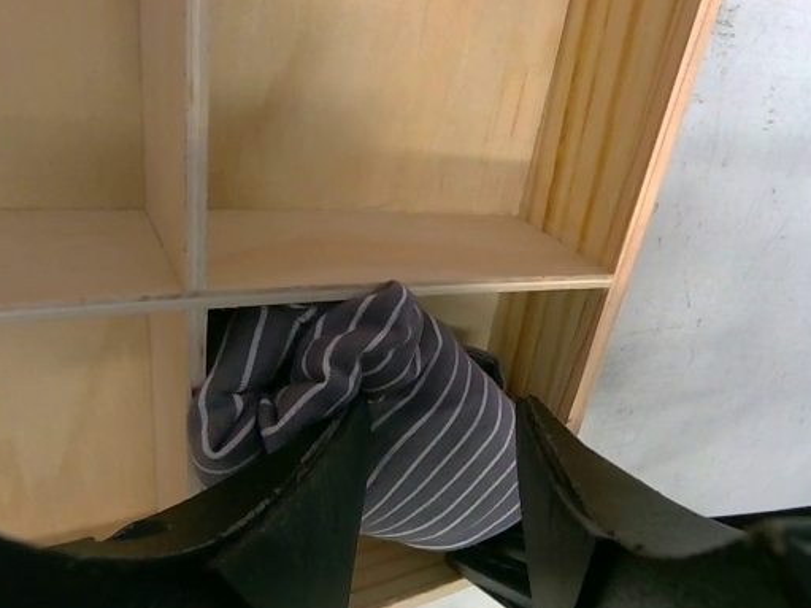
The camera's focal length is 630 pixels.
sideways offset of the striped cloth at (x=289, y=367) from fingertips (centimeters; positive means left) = +3.1
